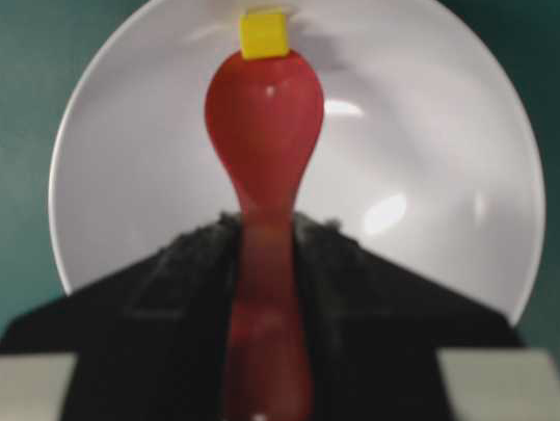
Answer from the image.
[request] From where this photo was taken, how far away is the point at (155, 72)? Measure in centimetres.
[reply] The camera is 24.7 centimetres from the point at (155, 72).
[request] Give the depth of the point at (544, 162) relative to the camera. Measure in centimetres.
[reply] The camera is 26.6 centimetres from the point at (544, 162).
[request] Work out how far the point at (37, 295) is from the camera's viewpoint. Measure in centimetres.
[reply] Close to 30.8 centimetres.
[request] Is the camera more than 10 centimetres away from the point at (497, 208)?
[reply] yes
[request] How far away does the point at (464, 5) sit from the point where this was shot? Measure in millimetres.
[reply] It's roughly 266 millimetres from the lens.
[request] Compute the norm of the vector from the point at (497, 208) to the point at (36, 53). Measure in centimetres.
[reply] About 20.6 centimetres apart.
